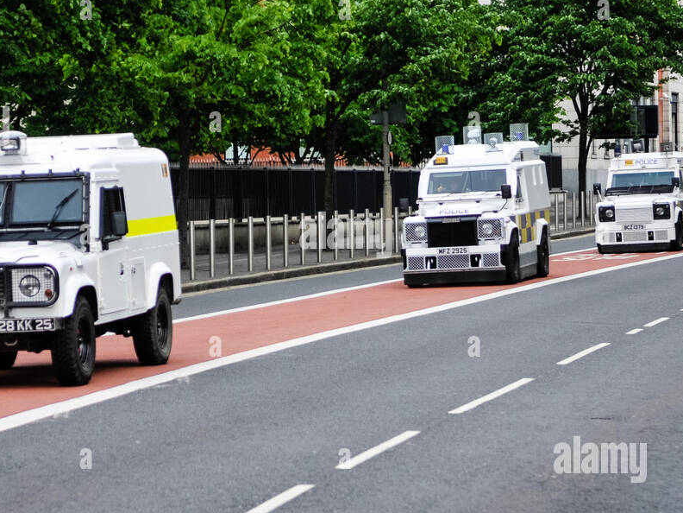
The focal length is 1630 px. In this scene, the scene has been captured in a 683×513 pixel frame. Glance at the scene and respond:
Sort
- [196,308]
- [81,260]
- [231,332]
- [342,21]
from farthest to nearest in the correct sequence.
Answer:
[342,21] > [196,308] > [231,332] > [81,260]

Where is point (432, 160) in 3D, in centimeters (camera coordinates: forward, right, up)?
(3193, 178, 188)

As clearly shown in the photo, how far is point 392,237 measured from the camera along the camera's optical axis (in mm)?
43130

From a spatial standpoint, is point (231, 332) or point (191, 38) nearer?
point (231, 332)

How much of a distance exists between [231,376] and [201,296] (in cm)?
1325

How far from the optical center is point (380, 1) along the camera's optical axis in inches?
1663

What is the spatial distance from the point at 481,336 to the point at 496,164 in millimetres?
11524

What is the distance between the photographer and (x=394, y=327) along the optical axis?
2160cm

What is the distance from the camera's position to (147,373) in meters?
16.7

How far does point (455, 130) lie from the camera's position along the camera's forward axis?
56.8 meters

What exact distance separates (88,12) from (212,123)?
6484mm

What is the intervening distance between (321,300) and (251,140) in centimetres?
1893

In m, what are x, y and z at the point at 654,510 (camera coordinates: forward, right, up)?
(9.29, 1.79, -1.45)

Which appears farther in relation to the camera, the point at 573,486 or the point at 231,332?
the point at 231,332

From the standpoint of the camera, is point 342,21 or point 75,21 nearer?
point 75,21

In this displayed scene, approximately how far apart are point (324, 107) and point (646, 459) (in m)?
33.5

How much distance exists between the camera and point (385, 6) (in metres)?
42.3

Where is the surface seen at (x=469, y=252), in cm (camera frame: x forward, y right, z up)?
(2989, 234, 7)

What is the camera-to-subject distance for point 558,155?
70.2 metres

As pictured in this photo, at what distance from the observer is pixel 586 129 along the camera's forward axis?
59317mm

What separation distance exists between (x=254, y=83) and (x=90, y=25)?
5110mm

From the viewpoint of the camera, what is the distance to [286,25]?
3726 centimetres

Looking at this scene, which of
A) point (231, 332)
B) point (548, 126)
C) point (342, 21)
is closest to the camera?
point (231, 332)
